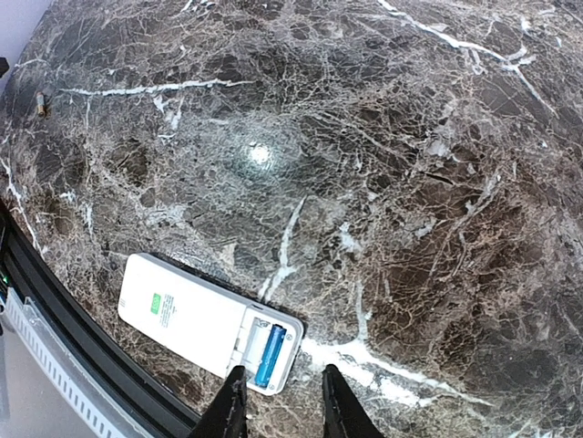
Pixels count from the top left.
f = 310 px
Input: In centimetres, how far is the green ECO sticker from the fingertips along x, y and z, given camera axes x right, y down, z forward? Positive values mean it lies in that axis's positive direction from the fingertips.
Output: (-8.8, 0.4, 10.7)
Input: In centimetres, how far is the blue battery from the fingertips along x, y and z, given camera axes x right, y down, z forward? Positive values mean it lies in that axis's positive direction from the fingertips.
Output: (-0.7, 2.7, 8.4)
